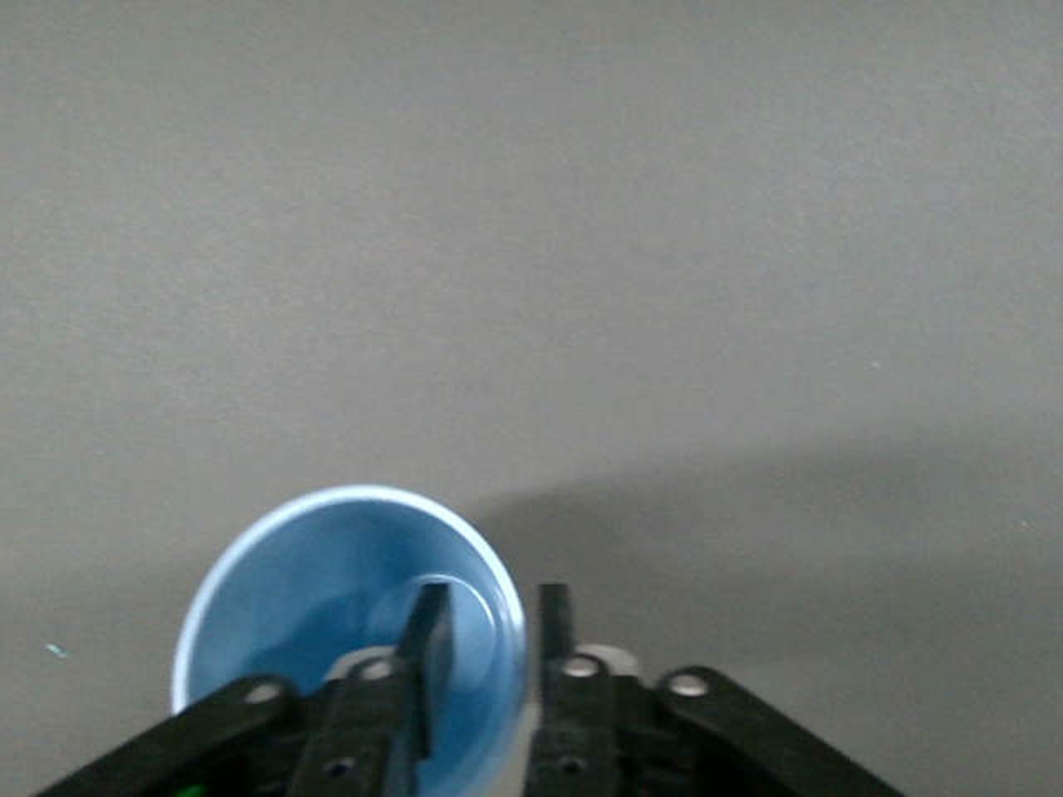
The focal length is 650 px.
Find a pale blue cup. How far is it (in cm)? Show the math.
Location: (306, 598)
Edge pixels: (208, 573), (526, 682)
Apparent size = √((526 - 208)² + (682 - 573)²) = 336 px
Real size ≈ 8.8 cm
Distance = focal length × real size / apparent size = 650 × 8.8 / 336 = 17.0 cm
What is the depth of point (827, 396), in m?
0.24
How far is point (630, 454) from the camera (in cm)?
24.2
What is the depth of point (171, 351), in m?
0.24
